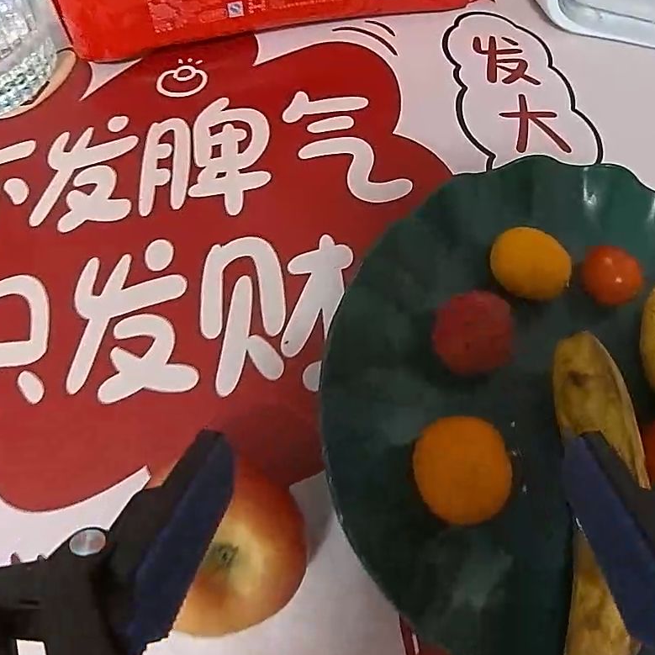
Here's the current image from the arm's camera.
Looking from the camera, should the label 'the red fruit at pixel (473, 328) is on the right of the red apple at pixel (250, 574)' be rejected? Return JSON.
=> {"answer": "no"}
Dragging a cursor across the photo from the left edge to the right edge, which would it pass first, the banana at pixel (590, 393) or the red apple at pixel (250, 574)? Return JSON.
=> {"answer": "the red apple"}
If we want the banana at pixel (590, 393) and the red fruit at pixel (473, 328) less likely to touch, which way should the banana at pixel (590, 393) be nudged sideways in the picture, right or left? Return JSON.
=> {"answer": "right"}
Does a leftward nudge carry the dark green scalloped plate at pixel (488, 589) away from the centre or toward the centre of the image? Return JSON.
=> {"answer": "toward the centre"}
